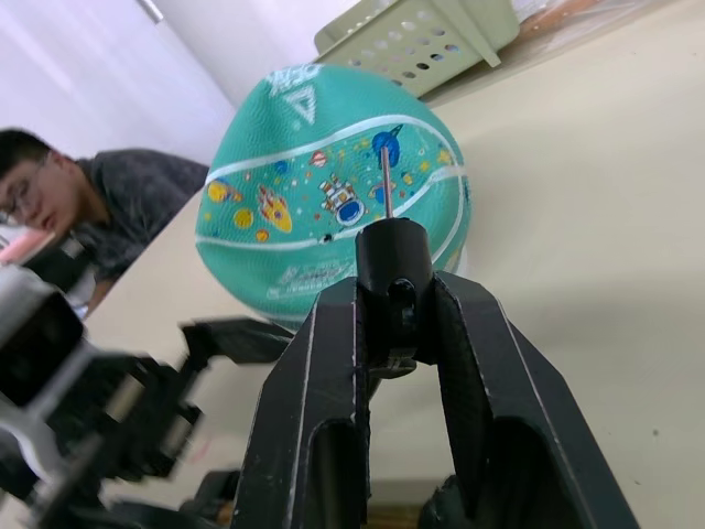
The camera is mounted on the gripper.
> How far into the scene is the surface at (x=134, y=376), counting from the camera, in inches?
7.8 inches.
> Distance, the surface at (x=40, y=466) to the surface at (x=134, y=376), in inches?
2.0 inches.
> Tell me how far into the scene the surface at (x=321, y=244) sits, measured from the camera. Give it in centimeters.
25.0 centimeters.
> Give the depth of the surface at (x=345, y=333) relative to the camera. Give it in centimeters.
7.3 centimeters.
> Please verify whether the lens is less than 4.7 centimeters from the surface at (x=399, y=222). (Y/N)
N.
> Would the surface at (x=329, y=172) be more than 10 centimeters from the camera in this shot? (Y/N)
Y.
